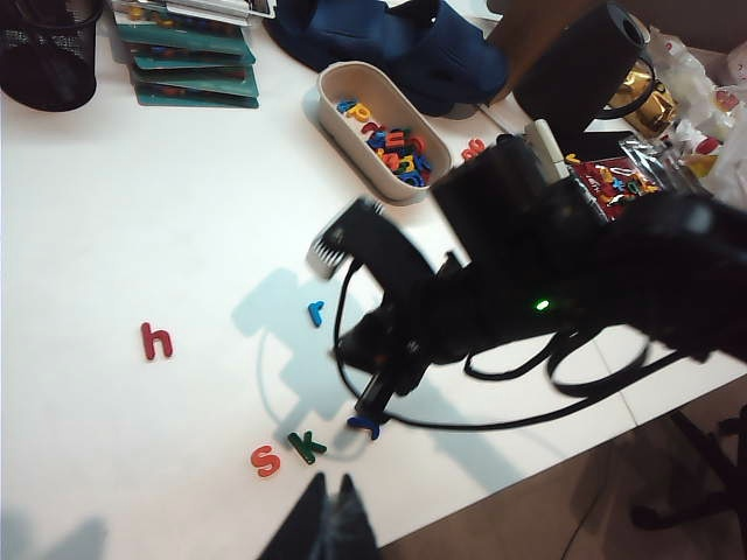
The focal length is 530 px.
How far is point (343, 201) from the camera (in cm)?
60.7
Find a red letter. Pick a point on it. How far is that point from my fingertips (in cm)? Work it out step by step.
Where the fingertips would meet: pixel (331, 493), depth: about 9.5 cm
Red letter: pixel (260, 457), depth: about 43.7 cm
Forward = object depth - fingertip depth = 43.7 - 9.5 = 34.2 cm
Right of the fingertips: about -9.2 cm
Down from the fingertips: about 10.7 cm
Distance = sqrt(forward^2 + right^2 + down^2) = sqrt(34.2^2 + (-9.2)^2 + 10.7^2) = 37.0 cm
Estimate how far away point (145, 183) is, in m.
0.508
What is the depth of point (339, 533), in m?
0.083
